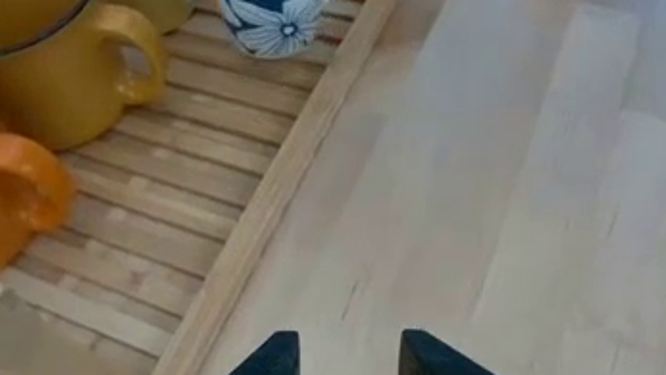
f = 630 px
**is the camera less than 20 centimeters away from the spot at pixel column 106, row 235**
No

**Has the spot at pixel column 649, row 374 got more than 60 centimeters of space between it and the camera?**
No

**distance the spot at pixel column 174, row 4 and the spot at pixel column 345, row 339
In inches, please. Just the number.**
11

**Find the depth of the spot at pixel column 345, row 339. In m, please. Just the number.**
0.33

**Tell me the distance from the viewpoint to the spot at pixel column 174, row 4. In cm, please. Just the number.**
47

